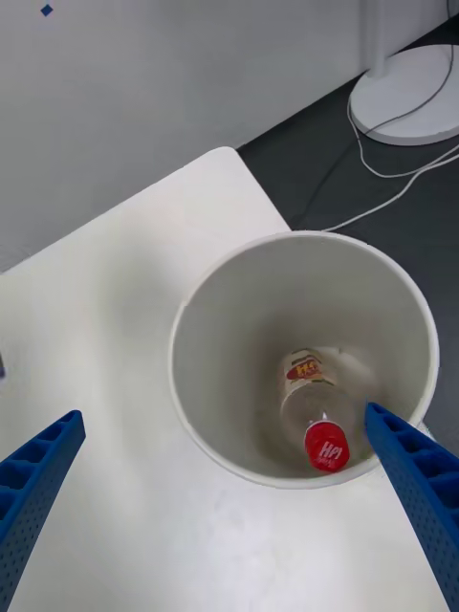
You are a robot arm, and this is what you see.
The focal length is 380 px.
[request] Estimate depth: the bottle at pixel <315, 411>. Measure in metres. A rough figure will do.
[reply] 0.32 metres
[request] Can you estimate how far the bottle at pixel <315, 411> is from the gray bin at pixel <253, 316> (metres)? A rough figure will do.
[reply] 0.13 metres
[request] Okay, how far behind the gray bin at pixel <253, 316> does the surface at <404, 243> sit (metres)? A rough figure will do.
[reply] 0.93 metres
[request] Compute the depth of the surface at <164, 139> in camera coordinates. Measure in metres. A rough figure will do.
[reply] 1.64 metres
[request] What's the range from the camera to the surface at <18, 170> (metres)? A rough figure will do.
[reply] 1.47 metres
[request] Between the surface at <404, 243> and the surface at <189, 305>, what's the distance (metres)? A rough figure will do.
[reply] 1.23 metres
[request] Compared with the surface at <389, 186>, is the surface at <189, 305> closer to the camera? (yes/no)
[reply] yes
